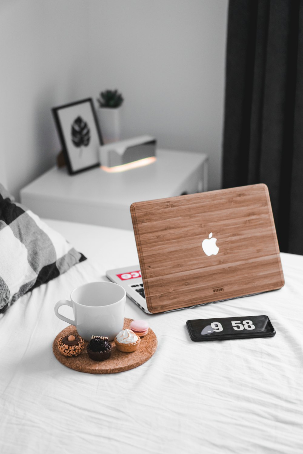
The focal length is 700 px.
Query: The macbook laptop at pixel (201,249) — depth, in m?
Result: 1.39 meters
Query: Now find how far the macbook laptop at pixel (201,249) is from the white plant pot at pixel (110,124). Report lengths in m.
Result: 1.14 meters
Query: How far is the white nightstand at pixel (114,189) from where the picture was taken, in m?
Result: 2.09 meters
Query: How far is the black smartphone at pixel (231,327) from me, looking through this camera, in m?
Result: 1.28 meters
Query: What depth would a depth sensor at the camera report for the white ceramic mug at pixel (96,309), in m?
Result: 1.20 meters
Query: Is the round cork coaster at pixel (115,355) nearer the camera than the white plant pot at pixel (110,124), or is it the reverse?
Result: the round cork coaster
